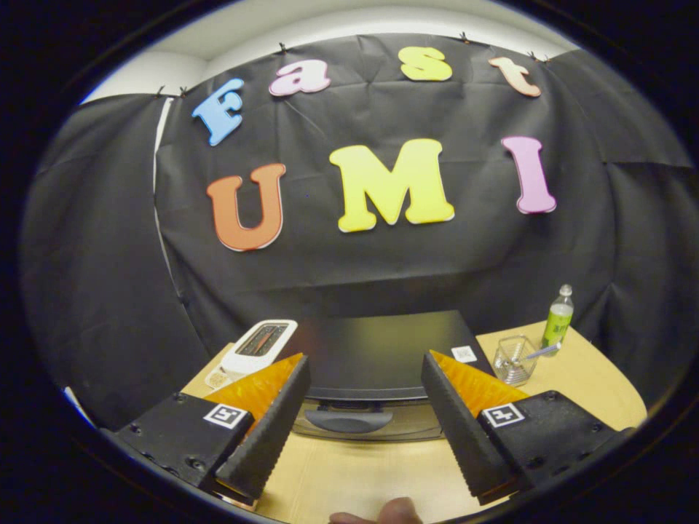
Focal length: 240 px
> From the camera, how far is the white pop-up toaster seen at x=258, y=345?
42.2 cm.
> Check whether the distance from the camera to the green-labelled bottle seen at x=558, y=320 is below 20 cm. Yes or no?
No.
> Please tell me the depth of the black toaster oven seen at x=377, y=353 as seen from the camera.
32.5 cm.
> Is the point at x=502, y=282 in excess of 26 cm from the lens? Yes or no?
Yes.
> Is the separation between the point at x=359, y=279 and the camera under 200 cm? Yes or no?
Yes.
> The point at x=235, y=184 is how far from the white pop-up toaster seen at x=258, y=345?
61.4 cm.
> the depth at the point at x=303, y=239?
71.2 cm.
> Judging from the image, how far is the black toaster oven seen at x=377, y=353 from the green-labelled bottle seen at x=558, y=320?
43.2 cm.
